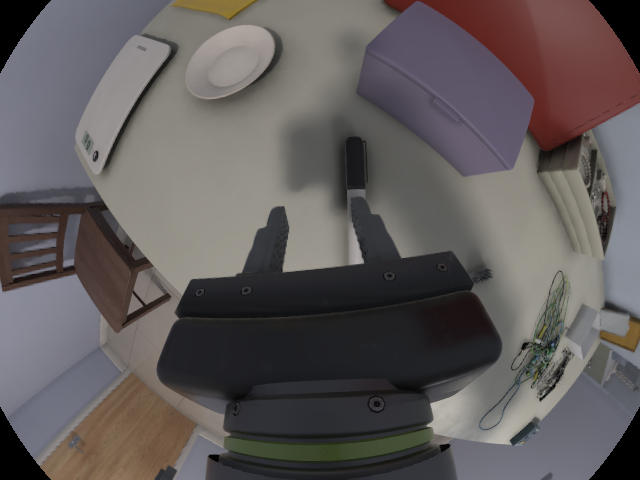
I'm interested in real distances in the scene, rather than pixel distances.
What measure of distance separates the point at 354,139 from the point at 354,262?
0.11 metres

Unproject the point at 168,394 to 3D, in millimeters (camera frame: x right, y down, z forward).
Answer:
(-1334, 1361, 1236)

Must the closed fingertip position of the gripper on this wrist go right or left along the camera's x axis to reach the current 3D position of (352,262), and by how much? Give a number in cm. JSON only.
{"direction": "right", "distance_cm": 3.1}

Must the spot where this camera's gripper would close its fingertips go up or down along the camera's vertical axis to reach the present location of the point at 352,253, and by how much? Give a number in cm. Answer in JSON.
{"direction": "down", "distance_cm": 3.3}

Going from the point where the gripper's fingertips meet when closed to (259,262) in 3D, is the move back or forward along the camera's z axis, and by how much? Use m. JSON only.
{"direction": "back", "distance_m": 0.057}

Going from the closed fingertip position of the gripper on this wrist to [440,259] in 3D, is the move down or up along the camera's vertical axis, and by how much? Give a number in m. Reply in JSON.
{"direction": "down", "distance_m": 0.028}

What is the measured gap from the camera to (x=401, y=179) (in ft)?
0.65

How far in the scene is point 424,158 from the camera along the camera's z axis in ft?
0.64

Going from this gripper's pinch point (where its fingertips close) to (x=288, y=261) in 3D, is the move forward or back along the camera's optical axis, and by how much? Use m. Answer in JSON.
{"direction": "forward", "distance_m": 0.054}

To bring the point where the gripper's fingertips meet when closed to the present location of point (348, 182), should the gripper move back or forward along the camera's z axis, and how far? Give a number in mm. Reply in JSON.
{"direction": "forward", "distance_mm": 26}

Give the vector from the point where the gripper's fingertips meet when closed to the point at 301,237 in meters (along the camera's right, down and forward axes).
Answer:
(-0.017, 0.018, 0.049)

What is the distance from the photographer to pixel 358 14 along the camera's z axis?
0.541 ft

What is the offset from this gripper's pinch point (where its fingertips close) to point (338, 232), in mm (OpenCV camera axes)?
(19, 13, 47)

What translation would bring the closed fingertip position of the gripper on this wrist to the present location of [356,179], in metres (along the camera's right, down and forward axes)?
(0.033, -0.033, 0.021)

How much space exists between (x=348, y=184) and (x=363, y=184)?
0.044 feet

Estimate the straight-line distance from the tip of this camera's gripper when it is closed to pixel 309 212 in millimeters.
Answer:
47

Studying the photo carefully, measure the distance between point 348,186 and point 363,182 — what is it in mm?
14

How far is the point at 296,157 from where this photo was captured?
0.656 ft

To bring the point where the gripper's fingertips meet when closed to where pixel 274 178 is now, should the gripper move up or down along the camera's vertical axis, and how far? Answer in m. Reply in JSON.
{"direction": "up", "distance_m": 0.040}

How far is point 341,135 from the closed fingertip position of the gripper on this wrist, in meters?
0.09
